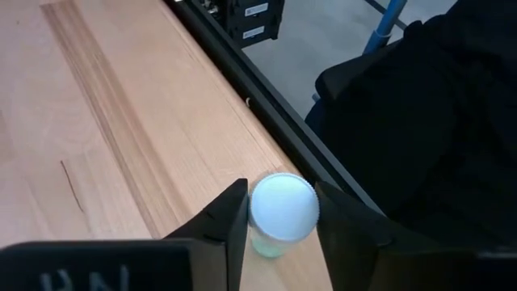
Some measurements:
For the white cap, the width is 25mm.
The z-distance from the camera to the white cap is 95mm.
